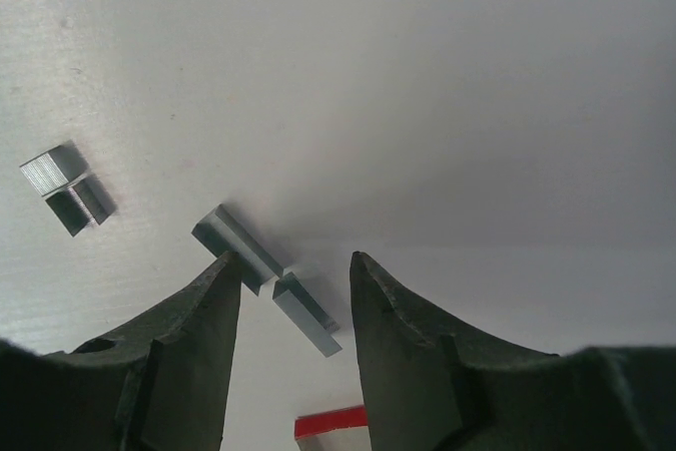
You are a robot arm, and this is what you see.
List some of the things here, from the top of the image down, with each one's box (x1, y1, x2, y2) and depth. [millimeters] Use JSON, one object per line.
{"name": "gray metal block", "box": [20, 145, 85, 196], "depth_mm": 146}
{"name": "gray metal block", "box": [46, 178, 109, 237], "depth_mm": 158}
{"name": "gray metal block", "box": [192, 204, 283, 295], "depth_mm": 157}
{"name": "gray metal block", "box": [273, 273, 342, 357], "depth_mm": 159}
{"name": "red object", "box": [294, 406, 368, 441], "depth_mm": 194}

